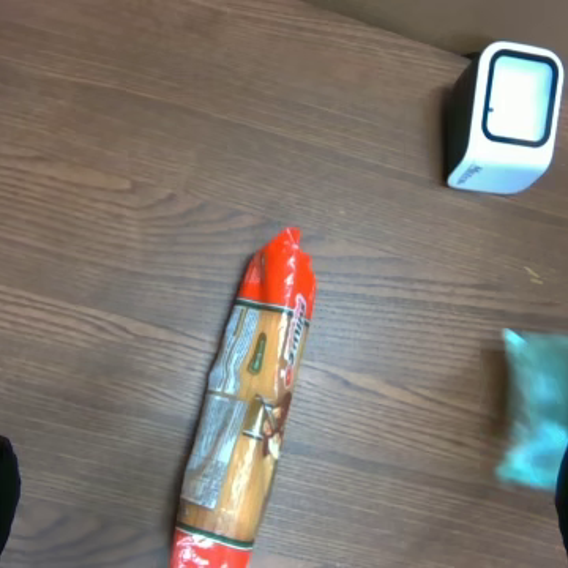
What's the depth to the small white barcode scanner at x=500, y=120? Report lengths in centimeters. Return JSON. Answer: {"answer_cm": 47.7}
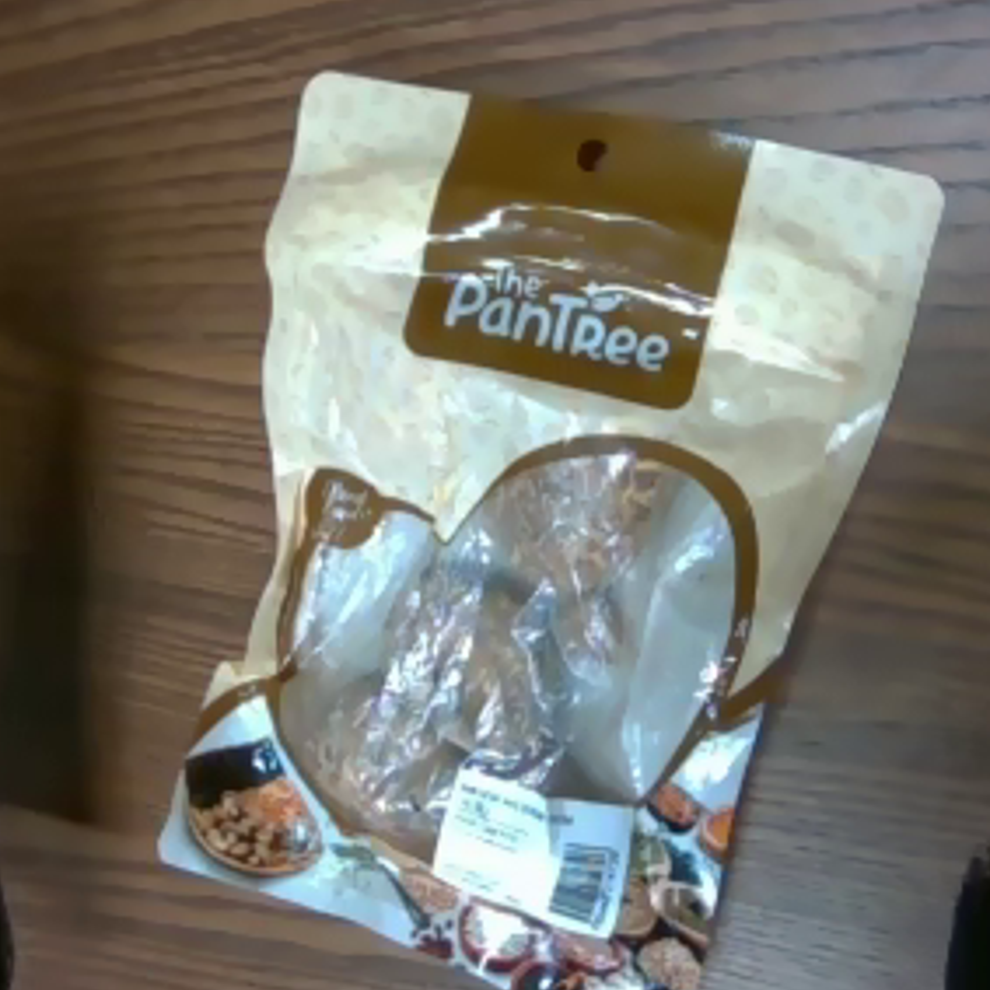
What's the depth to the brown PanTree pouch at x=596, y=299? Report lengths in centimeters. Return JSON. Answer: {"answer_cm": 26.6}
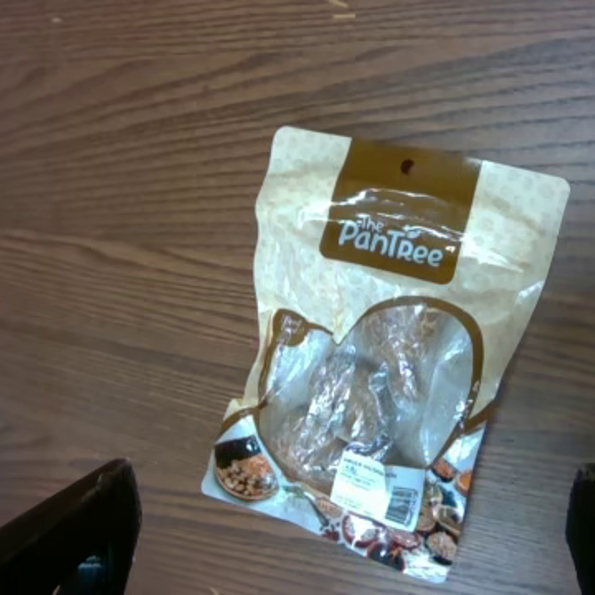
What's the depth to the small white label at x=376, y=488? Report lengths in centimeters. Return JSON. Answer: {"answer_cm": 29.2}
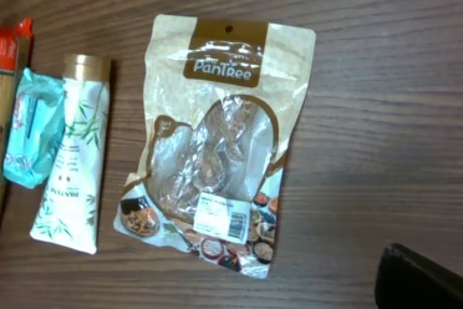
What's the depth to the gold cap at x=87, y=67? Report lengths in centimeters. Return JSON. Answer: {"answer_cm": 40.5}
